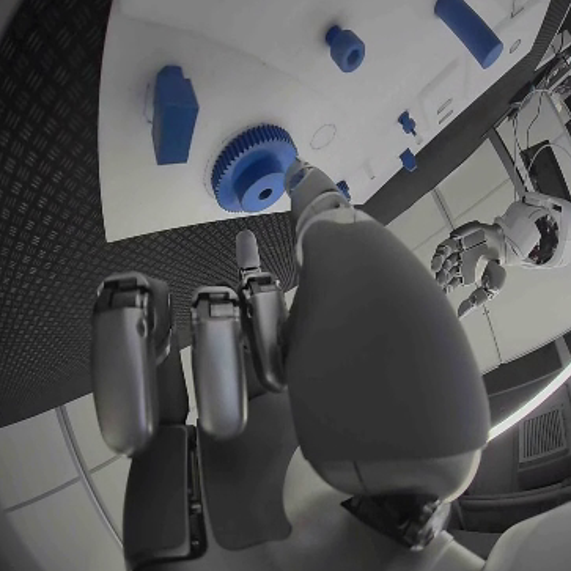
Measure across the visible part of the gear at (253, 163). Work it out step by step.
Real size ≈ 5.7 cm
Edges: (236, 213), (267, 125)
Size in the image = √((267 - 236)² + (213 - 125)²) = 93 px
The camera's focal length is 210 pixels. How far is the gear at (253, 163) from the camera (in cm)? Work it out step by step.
Depth = focal length × real size / size in the image = 210 × 5.7 / 93 = 12.9 cm
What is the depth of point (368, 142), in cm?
20.2
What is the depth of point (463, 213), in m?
1.203
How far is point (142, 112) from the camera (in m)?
0.061
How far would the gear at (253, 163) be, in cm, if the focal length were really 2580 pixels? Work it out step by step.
Depth = focal length × real size / size in the image = 2580 × 5.7 / 93 = 158.1 cm
